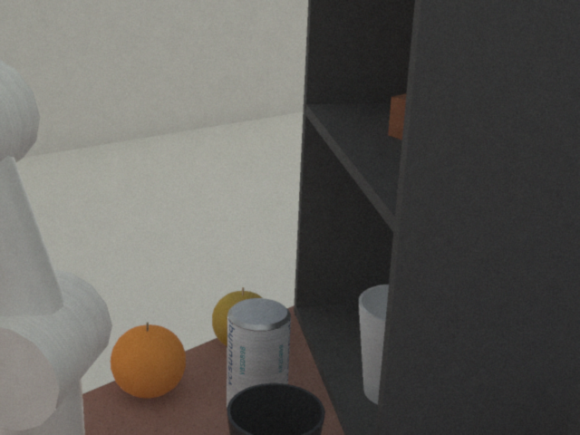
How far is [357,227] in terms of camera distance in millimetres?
1130

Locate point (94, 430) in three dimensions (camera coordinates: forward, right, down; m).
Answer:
(0.921, -0.204, 0.223)

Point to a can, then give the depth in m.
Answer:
[256,344], 0.898 m

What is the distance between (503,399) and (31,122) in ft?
1.58

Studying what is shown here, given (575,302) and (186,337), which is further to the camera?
(186,337)

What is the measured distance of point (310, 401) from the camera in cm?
81.0

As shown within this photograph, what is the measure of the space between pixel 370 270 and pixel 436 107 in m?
0.50

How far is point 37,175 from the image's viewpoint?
405.0cm

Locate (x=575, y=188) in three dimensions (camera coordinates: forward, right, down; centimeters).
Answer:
(74.1, 24.0, -2.4)

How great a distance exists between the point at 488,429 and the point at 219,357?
0.36m

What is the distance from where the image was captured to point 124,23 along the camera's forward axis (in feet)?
14.27

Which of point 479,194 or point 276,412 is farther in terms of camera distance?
point 276,412

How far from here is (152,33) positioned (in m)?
4.46

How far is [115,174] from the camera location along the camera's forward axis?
4102mm

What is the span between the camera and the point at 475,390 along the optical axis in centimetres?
80.3

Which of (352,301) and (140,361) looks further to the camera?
(352,301)

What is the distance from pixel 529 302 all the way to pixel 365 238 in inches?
15.05

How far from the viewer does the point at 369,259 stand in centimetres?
115.2
